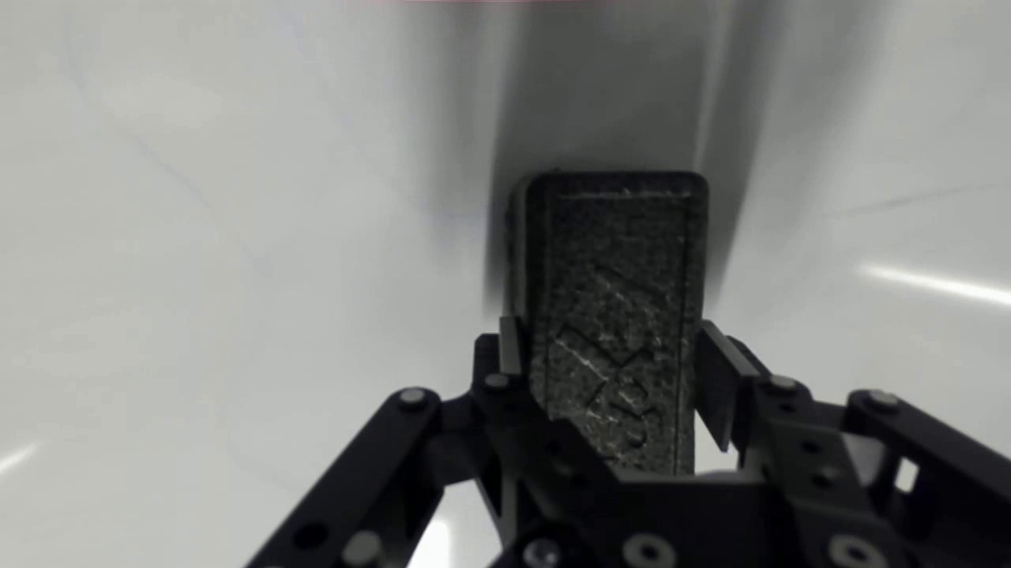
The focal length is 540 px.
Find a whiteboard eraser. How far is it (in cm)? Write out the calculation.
Position in the image: (619, 237)
Edge pixels: (522, 317), (697, 324)
Size in the image = sqrt((697 - 522)^2 + (324 - 317)^2) = 175 px
Physical size ≈ 4.9 cm
Depth = focal length * physical size / size in the image = 540 * 4.9 / 175 = 15.1 cm
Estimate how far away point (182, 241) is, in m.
0.163
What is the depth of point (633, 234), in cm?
14.8
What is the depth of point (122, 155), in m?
0.157
